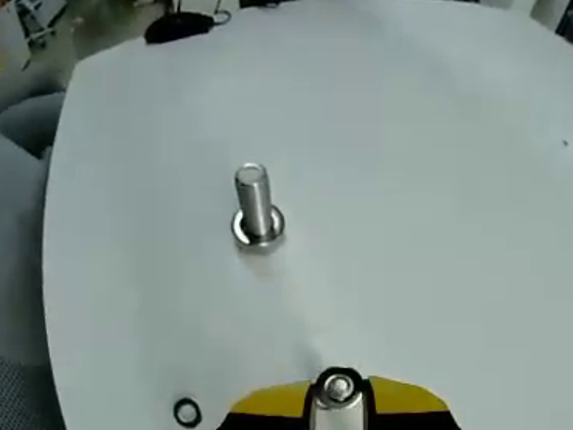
Input: Okay, the surface at (165,340) versus the surface at (292,235): which one's closer to the camera? Answer in JSON.
Output: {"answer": "surface at (165,340)"}
Input: How far is the surface at (165,340) located from the surface at (197,222) (centimeters)? Answer in JSON.
Output: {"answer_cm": 9.2}
Input: I'm wondering how far the surface at (292,235) is from the surface at (221,325). Give it in centimeters. Answer in JSON.
Output: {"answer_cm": 8.2}
